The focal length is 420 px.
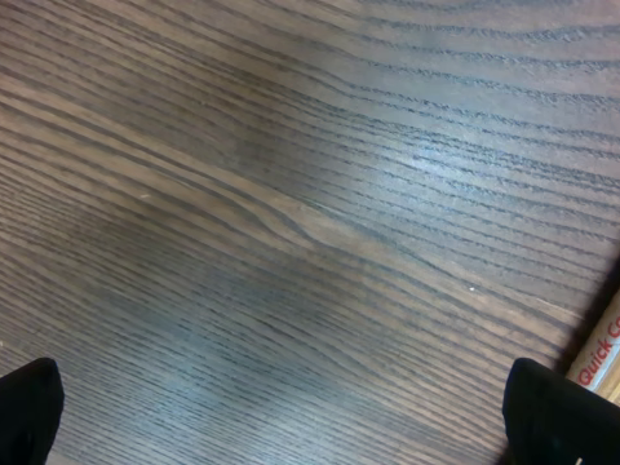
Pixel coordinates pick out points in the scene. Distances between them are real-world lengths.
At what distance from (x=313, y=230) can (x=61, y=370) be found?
137 millimetres

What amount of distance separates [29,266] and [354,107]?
161mm

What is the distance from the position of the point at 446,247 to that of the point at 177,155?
120 mm

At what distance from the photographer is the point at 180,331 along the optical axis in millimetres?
187

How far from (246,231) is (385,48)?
0.308 feet

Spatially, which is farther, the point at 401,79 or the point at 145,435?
the point at 145,435

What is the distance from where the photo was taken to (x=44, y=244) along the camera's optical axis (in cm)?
18.0

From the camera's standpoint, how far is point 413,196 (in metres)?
0.179

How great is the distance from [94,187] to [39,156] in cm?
2.8

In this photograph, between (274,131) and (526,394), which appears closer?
(526,394)

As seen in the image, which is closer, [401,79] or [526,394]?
[526,394]

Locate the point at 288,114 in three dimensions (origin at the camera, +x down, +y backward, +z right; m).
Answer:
(-0.049, -0.173, -0.009)

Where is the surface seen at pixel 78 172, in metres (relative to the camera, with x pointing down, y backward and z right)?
(-0.026, -0.176, -0.102)

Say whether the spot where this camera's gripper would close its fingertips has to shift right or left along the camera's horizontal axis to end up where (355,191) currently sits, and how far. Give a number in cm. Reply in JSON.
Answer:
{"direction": "right", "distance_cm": 2.7}

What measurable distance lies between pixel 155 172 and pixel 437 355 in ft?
0.481

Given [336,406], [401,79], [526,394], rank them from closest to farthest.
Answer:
[526,394], [401,79], [336,406]

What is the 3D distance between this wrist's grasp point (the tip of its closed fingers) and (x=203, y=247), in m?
0.098

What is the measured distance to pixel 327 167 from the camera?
176 millimetres

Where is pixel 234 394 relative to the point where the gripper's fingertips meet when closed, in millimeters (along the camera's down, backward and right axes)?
(41, -97, -27)

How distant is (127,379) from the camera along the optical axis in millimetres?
190

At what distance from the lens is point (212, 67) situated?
0.170 metres

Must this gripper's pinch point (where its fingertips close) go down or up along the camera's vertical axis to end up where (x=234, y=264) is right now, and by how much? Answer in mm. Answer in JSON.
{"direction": "up", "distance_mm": 20}

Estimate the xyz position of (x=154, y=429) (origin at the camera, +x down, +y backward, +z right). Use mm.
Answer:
(94, -194, -75)

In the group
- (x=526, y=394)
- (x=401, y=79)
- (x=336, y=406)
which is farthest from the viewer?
(x=336, y=406)

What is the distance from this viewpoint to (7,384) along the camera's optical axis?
0.073 meters

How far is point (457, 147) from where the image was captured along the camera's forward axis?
0.176 meters

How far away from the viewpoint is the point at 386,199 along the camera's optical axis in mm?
179
